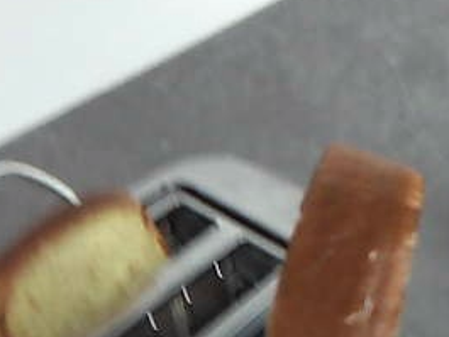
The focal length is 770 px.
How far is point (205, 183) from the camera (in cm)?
47.4
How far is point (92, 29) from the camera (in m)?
0.858
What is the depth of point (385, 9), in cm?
104.2
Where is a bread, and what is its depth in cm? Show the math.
Location: (75, 271)
Edge pixels: (35, 229), (99, 325)
Size in pixels = sqrt((99 - 35)**2 + (325 - 229)**2) = 115 px
Actual size ~ 6.1 cm
Depth = focal length * actual size / size in pixels = 770 * 6.1 / 115 = 40.8 cm
